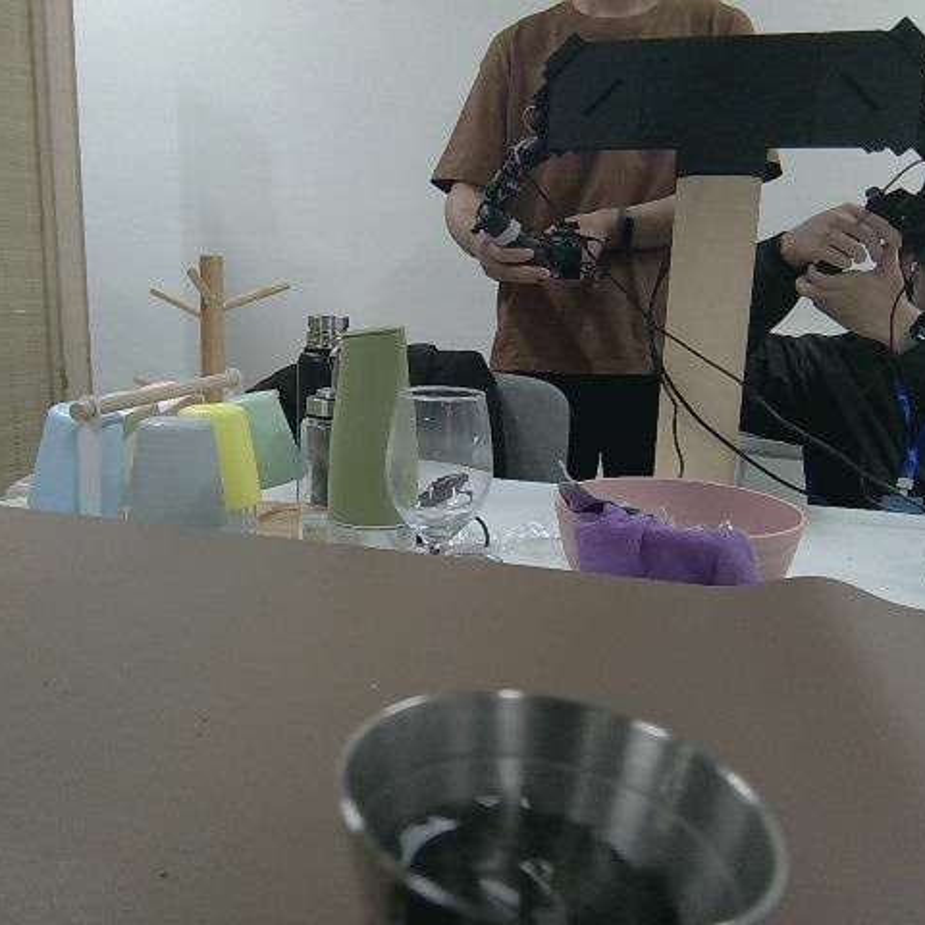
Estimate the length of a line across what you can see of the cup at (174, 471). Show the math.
Physical size ≈ 6.3 cm
Opposite edges: (131, 468), (218, 474)
Apparent size = √((218 − 131)² + (474 − 468)²) = 87 px
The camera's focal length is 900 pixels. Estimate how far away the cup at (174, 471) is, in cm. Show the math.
Depth = focal length × physical size ÷ apparent size = 900 × 6.3 ÷ 87 = 65.2 cm
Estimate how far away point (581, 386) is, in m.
1.52
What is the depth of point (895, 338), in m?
1.10
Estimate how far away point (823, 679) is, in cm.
39.5
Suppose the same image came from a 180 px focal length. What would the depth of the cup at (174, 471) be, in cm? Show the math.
Depth = focal length × physical size ÷ apparent size = 180 × 6.3 ÷ 87 = 13.0 cm
